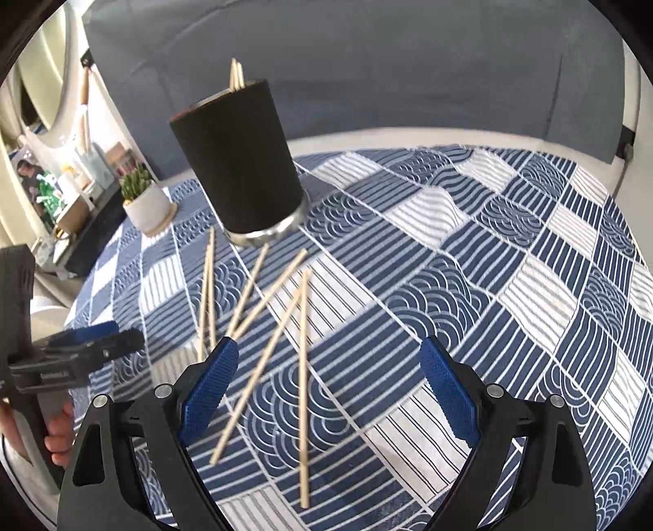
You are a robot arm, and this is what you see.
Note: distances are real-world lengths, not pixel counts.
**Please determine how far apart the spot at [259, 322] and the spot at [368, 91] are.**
0.387 meters

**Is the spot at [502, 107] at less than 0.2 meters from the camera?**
no

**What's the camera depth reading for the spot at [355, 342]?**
0.184 meters

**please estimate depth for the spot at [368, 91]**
0.335 meters

